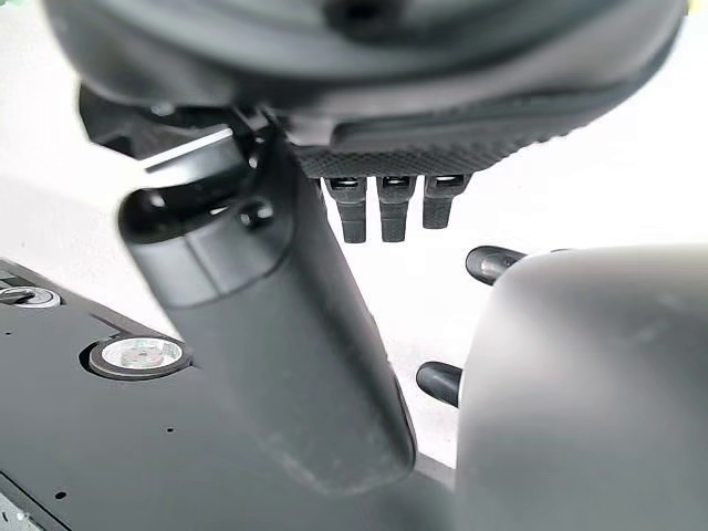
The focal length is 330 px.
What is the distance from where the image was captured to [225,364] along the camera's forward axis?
0.232 feet

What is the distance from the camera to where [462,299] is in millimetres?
578

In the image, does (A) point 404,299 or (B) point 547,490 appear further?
(A) point 404,299

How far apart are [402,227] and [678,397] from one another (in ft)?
0.457

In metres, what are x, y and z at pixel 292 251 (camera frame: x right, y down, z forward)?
(-0.012, -0.004, 0.065)

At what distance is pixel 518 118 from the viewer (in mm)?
59

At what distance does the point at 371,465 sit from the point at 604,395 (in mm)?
60

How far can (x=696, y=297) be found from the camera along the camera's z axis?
79 millimetres

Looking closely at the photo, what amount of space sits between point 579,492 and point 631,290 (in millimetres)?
54

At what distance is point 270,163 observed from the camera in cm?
6.3

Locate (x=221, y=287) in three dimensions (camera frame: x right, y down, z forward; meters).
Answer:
(-0.024, 0.002, 0.061)

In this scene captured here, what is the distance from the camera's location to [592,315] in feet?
0.284

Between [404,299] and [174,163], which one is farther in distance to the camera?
[404,299]

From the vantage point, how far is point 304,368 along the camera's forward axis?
7.5cm

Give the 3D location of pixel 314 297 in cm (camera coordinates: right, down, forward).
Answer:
(-0.8, 0.5, 7.1)

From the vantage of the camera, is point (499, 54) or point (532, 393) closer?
point (499, 54)

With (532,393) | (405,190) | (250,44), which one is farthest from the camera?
(405,190)

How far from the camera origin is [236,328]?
6.6 cm

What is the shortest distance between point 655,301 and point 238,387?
10.2 cm

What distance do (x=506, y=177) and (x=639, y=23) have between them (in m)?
0.552

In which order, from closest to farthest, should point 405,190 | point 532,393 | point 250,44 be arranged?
1. point 250,44
2. point 532,393
3. point 405,190

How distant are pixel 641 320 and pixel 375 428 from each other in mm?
71

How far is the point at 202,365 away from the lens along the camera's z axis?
0.074m
